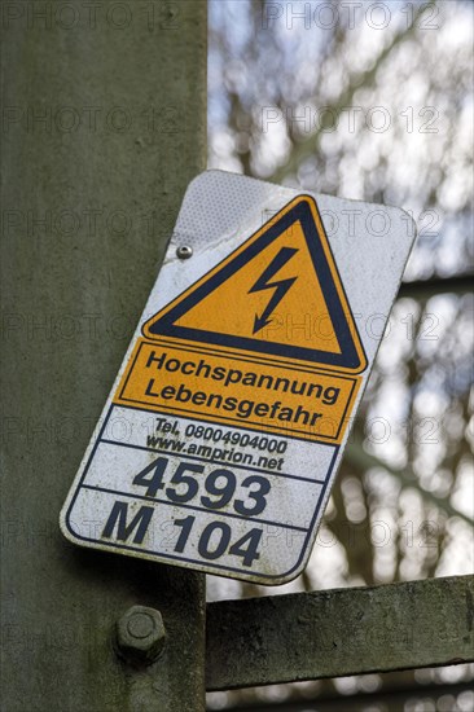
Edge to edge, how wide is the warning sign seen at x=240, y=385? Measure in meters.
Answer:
0.18 m.
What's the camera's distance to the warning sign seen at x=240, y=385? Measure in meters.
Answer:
1.51 m.
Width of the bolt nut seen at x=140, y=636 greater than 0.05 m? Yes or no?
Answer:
No.
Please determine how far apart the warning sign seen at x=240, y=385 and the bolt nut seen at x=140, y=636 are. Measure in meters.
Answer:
0.21 m.
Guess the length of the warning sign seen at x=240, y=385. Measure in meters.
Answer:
0.30 m.
